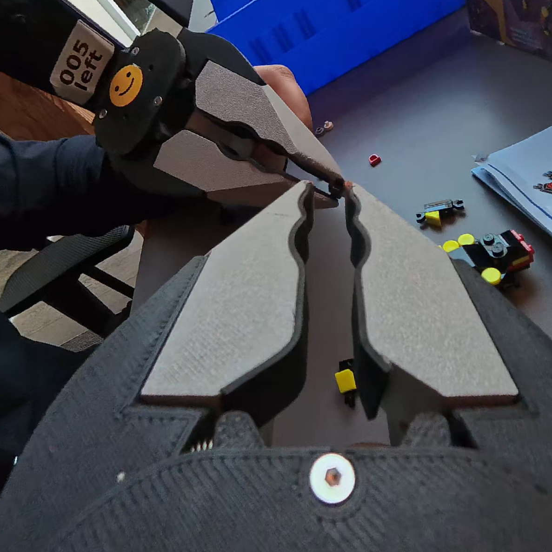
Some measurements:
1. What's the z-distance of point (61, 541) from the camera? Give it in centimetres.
About 5.4 cm from the camera.
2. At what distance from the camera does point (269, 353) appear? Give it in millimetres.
Close to 75 mm.
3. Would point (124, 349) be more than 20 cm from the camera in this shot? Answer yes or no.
no
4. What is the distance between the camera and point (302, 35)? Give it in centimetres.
About 31.0 cm.
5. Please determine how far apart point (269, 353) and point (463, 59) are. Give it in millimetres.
310 mm or so.
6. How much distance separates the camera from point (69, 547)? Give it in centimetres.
Depth: 5.3 cm.
